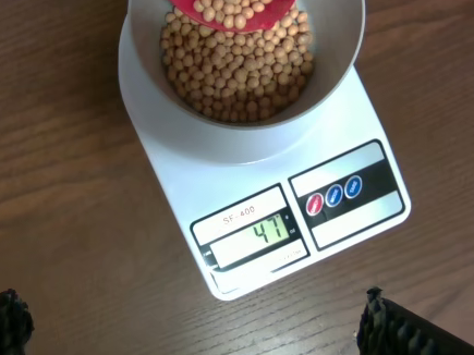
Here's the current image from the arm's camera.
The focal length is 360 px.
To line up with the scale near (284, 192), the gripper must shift right.
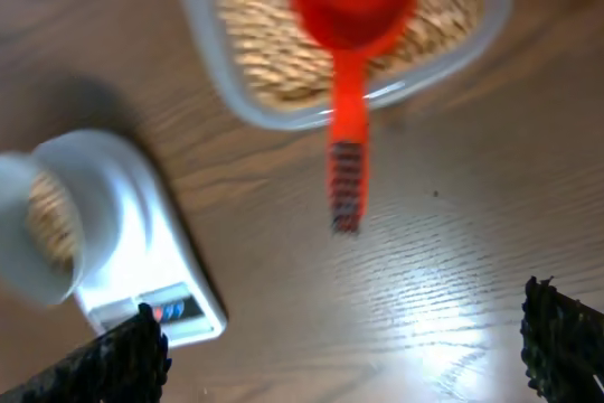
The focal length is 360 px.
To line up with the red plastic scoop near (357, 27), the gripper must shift right.
